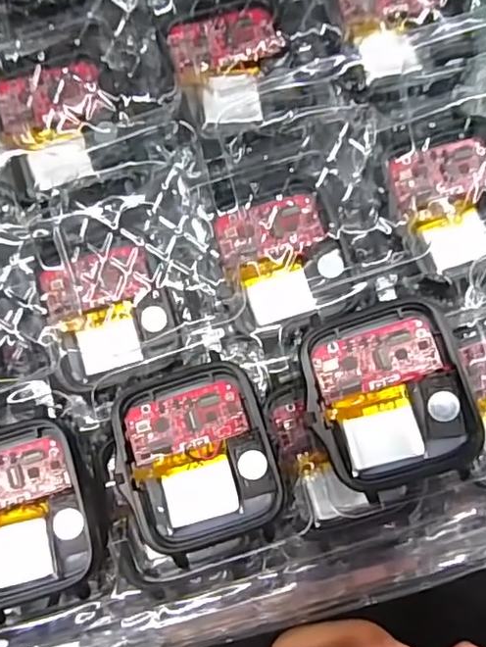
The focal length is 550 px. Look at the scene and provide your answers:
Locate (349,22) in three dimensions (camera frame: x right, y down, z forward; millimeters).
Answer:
(30, -84, 164)

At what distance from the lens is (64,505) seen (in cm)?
13.7

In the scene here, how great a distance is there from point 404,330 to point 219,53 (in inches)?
3.75

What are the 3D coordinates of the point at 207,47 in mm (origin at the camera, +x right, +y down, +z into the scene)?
(-10, -78, 166)

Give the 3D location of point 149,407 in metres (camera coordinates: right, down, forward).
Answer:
(-0.024, 0.022, 0.142)

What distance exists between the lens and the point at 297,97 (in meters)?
0.162

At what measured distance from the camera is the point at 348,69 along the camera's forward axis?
0.162 meters

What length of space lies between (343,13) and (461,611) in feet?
1.178

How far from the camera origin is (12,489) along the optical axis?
14.1cm

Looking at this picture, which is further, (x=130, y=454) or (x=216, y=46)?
(x=216, y=46)

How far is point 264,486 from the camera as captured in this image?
134 mm

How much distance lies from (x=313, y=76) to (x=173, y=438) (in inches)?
4.23

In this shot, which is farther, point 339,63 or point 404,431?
point 339,63

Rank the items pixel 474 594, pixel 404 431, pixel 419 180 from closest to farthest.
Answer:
pixel 404 431
pixel 419 180
pixel 474 594

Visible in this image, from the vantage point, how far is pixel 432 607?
35.5 centimetres

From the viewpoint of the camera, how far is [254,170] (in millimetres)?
160

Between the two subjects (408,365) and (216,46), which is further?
(216,46)

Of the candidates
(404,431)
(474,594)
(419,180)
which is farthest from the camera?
(474,594)

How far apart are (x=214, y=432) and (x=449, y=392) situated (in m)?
0.059

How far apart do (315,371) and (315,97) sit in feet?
0.256

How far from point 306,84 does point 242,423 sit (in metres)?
0.096

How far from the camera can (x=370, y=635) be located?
17.1 cm

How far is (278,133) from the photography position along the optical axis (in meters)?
0.159
